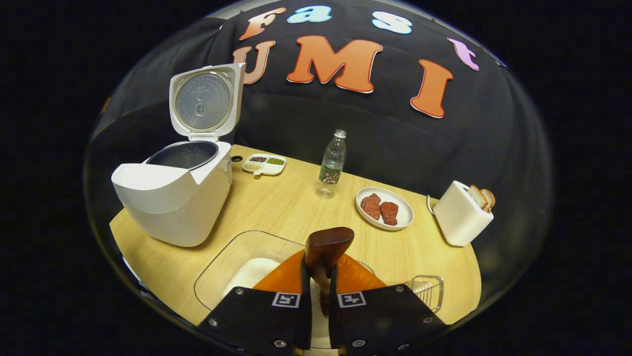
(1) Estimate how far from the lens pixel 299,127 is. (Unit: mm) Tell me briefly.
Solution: Along the camera's viewing axis, pixel 299,127 is 681 millimetres out.
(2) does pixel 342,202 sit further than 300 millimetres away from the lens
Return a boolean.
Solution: true
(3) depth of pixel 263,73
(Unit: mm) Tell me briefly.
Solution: The depth of pixel 263,73 is 553 millimetres.
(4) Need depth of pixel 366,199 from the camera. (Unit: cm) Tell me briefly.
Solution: From the viewpoint of this photo, pixel 366,199 is 50.4 centimetres away.
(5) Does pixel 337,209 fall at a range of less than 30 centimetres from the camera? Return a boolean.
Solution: false
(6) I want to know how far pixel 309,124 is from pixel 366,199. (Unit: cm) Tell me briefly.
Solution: The vector from pixel 309,124 to pixel 366,199 has a length of 43.3 centimetres.
